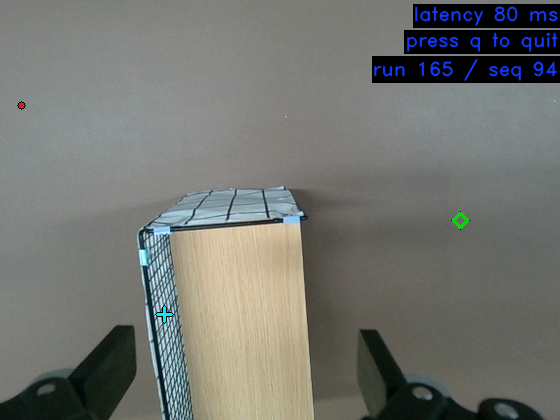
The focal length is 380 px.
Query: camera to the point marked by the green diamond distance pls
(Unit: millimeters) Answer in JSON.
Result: {"answer_mm": 570}
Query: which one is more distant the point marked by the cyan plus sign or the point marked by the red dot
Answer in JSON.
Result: {"answer": "point marked by the red dot"}
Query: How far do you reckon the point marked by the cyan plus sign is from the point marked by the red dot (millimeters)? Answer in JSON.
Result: {"answer_mm": 382}
